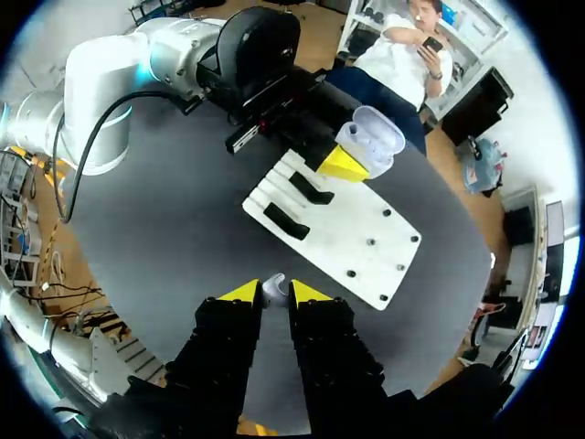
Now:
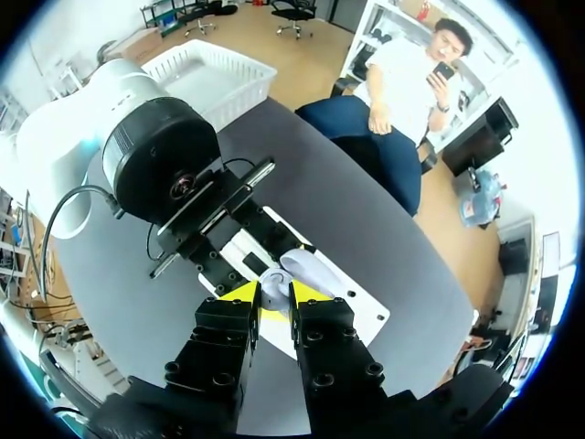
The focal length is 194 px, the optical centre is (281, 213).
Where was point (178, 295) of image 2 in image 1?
[220, 229]
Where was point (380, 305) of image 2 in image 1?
[412, 228]
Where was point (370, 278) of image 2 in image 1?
[399, 202]
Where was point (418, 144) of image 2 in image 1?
[418, 109]
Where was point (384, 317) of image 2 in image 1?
[418, 239]
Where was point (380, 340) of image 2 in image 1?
[417, 266]
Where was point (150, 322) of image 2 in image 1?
[185, 268]
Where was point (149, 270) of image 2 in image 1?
[186, 209]
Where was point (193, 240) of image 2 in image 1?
[278, 109]
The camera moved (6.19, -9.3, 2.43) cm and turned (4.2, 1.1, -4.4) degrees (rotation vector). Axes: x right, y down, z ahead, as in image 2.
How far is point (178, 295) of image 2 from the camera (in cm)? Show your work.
Match in image 1: (220, 229)
Lens distortion: too large to triangulate
Estimated depth ≈ 25.7 cm
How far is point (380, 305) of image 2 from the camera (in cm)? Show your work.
Match in image 1: (412, 228)
Lens distortion: too large to triangulate
Estimated depth ≈ 27.8 cm
